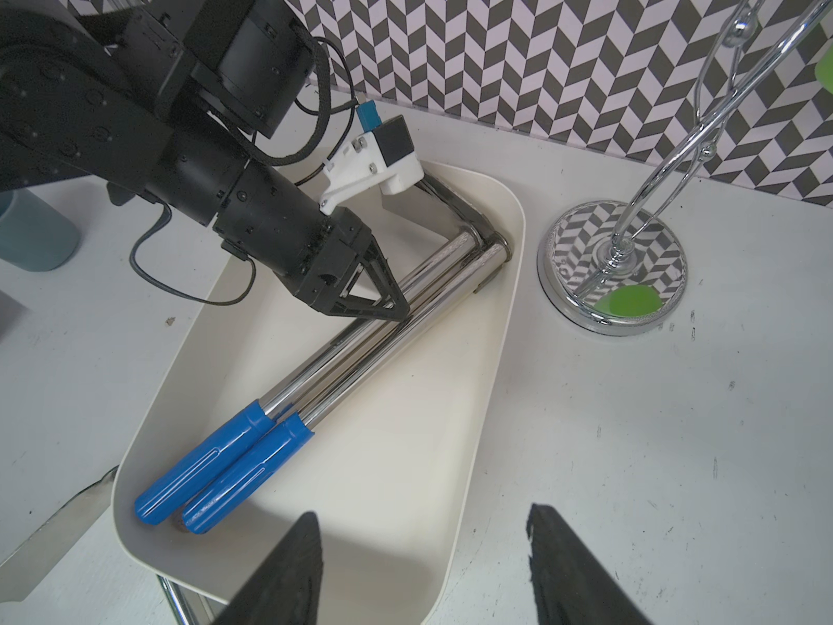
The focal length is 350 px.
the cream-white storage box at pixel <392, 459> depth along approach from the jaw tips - 0.174 metres
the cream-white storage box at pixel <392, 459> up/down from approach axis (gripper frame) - 0.163 metres down
